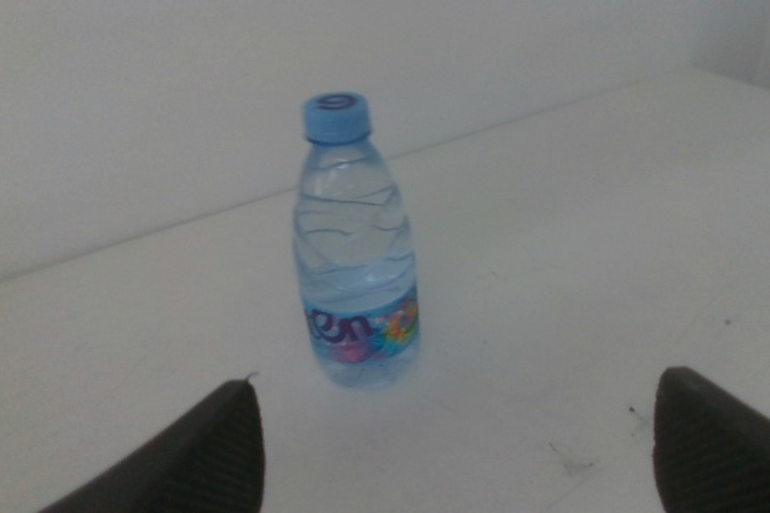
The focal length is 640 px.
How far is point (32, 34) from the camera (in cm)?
43.8
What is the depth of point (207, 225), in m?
0.561
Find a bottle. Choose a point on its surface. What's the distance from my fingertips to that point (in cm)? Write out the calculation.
Where the fingertips would meet: pixel (457, 425), depth ~ 11.9 cm
Bottle: pixel (352, 230), depth ~ 31.7 cm
Ahead = object depth - fingertip depth = 31.7 - 11.9 = 19.8 cm
Right of the fingertips ~ -4.5 cm
Down from the fingertips ~ -4.4 cm
Total distance = sqrt(ahead**2 + right**2 + down**2) = sqrt(19.8**2 + (-4.5)**2 + (-4.4)**2) = 20.8 cm
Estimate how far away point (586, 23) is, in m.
0.692
